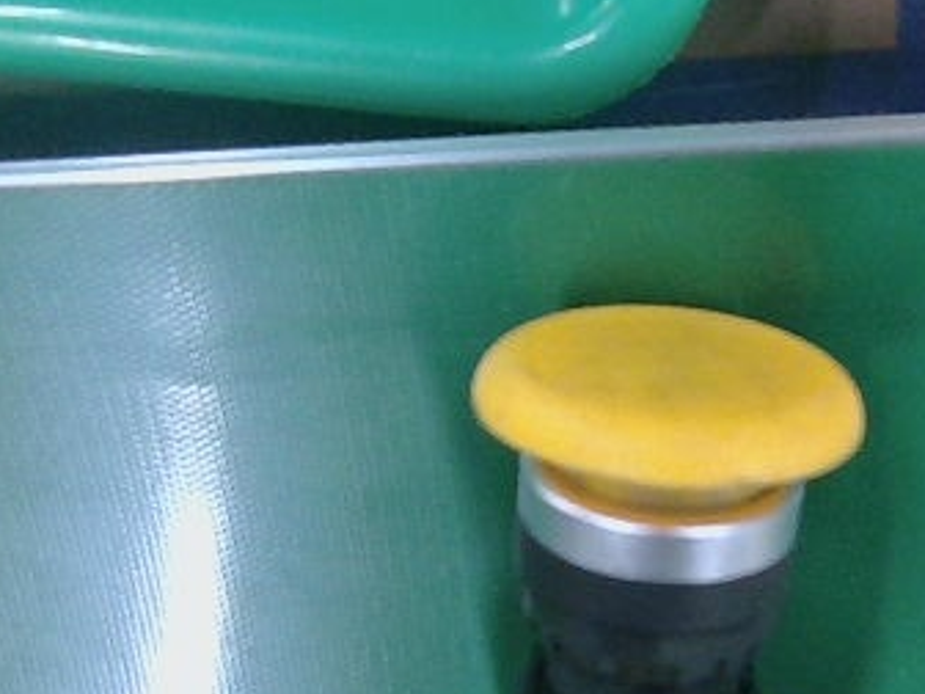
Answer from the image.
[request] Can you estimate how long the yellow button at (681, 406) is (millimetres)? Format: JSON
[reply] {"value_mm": 42}
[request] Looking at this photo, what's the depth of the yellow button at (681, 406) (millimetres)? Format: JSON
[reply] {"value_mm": 132}
